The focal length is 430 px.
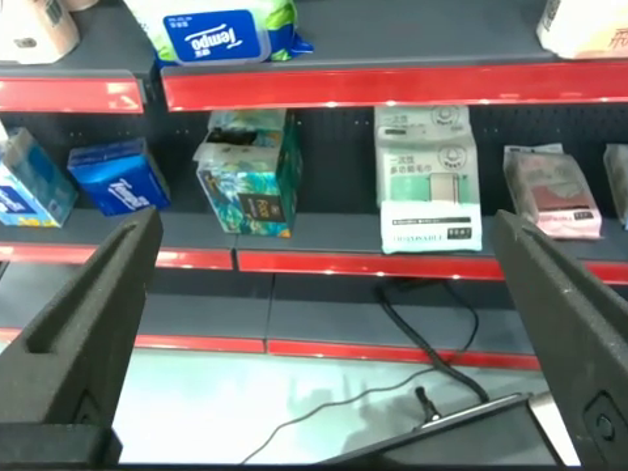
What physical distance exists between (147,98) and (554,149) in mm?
770

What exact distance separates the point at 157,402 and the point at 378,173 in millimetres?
872

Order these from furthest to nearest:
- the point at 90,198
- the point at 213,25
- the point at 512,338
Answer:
the point at 512,338, the point at 90,198, the point at 213,25

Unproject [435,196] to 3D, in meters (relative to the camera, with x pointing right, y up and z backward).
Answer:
(0.209, 0.067, -0.758)

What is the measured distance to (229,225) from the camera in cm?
78.6

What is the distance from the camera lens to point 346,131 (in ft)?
3.049

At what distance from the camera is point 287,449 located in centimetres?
109.9

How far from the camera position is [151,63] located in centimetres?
48.2

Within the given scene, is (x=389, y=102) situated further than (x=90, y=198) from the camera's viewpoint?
No

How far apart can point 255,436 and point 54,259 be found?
0.667m

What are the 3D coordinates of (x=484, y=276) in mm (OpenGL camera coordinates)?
(306, -75, -785)

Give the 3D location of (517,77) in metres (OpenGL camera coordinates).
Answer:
(0.213, 0.165, -0.460)

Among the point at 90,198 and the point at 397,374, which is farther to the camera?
the point at 397,374

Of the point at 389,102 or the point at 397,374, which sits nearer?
the point at 389,102

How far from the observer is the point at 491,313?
3.589ft

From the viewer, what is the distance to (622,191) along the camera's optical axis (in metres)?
0.810

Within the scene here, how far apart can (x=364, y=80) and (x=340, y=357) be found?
0.798 m

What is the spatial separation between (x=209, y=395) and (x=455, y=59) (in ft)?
3.381

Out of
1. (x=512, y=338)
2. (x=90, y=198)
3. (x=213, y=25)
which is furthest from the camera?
(x=512, y=338)

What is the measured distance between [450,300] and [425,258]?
1.294 feet

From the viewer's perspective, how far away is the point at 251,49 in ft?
1.492

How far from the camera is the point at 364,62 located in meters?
0.468

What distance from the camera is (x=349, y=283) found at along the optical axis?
1.126 metres
